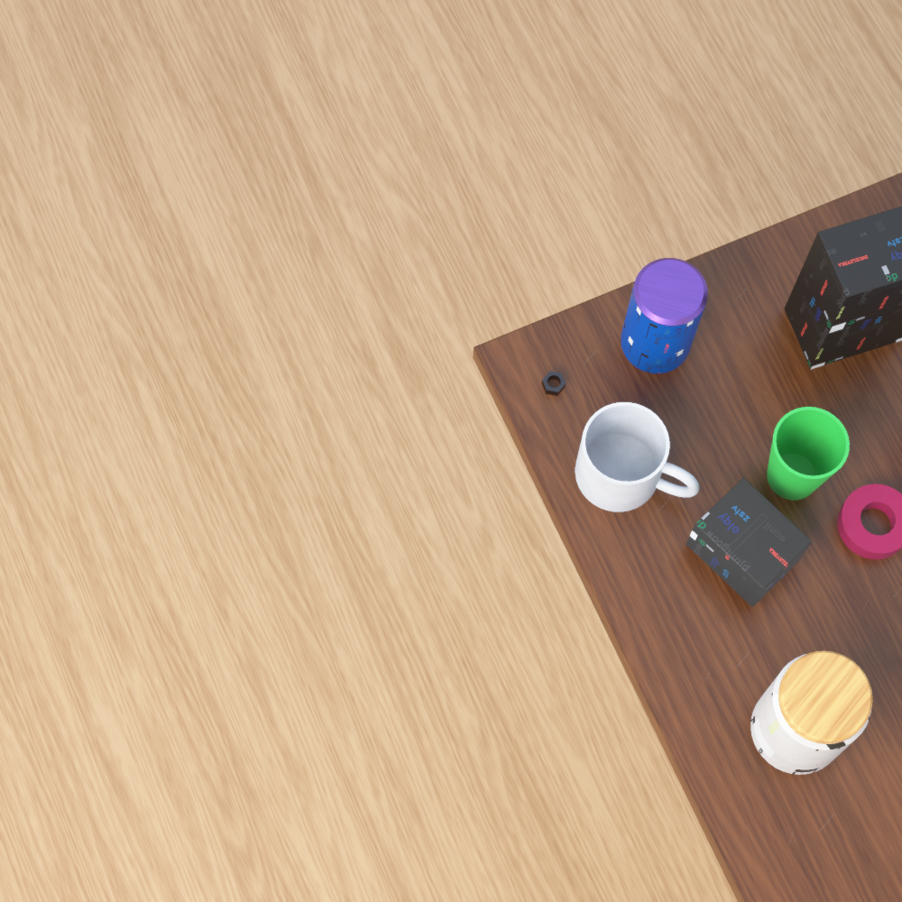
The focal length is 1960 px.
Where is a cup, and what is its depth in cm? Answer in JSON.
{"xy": [805, 452], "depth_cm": 180.0}
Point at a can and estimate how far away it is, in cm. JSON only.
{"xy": [663, 315], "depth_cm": 172.4}
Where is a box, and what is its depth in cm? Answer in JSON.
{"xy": [748, 542], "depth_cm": 171.7}
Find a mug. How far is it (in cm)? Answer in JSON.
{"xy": [627, 459], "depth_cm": 180.3}
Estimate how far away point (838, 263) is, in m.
1.69
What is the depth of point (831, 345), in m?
1.79
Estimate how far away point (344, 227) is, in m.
2.87
